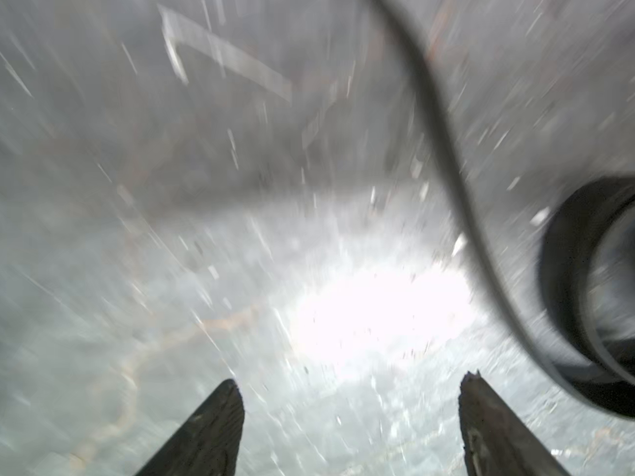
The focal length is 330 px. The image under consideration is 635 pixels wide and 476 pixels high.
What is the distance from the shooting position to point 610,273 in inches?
7.79

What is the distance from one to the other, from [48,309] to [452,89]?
258 mm

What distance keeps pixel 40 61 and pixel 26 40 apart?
0.011m

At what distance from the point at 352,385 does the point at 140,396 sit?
12.8cm

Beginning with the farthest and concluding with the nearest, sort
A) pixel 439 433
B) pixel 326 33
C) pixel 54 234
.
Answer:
pixel 439 433 → pixel 54 234 → pixel 326 33

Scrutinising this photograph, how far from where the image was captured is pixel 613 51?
17.3cm

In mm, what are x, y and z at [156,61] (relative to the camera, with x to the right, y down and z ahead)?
(-83, -88, 179)

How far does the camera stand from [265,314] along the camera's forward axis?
8.08 inches

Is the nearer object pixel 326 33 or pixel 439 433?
pixel 326 33

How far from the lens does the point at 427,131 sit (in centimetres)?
18.3

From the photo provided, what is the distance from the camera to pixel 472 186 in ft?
0.620

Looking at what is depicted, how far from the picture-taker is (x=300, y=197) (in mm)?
192

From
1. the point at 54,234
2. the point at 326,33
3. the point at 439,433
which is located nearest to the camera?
the point at 326,33

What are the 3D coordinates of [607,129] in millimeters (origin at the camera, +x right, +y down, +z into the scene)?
(178, -63, 181)

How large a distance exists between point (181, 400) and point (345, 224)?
14.2cm

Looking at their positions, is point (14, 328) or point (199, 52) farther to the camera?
point (14, 328)

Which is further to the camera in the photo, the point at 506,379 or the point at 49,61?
the point at 506,379

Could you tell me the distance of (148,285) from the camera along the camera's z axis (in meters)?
0.203

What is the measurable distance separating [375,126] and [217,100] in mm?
88

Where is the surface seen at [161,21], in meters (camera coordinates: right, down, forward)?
(-0.080, -0.106, 0.176)

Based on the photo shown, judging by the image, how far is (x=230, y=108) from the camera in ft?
0.601

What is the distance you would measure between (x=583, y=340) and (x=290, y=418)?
0.636 feet

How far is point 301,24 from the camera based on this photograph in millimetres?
174
